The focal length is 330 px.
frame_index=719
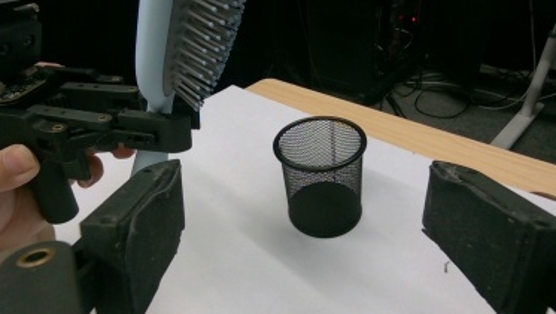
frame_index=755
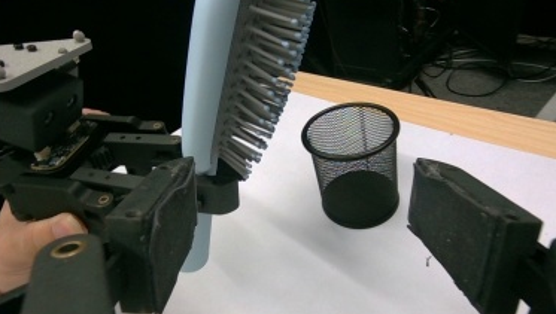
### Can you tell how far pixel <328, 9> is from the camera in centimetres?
158.5 centimeters

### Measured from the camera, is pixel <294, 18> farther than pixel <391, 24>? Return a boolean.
false

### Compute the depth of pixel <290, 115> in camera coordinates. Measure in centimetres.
53.5 centimeters

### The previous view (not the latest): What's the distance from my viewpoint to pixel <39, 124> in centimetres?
17.0 centimeters

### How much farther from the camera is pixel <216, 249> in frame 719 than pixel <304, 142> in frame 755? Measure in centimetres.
4.6 centimeters

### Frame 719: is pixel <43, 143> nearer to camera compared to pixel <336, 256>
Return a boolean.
true

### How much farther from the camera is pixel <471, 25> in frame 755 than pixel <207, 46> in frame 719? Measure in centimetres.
145.8 centimeters

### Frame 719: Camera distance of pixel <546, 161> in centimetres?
127.1 centimeters

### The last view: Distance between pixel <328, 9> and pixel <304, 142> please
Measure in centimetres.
148.2 centimeters

